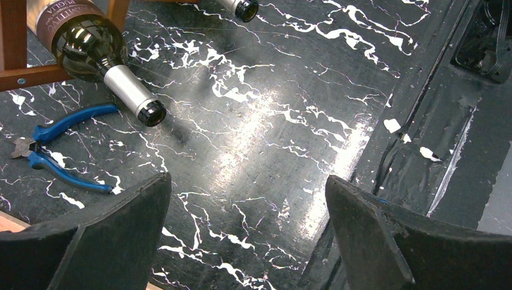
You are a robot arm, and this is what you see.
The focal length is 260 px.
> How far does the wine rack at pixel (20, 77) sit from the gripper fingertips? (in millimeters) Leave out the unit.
287
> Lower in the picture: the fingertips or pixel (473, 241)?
pixel (473, 241)
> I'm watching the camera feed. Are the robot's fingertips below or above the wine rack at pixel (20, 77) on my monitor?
below
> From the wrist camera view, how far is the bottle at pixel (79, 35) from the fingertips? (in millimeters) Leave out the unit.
243
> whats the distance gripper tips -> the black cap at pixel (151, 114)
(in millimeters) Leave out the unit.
157
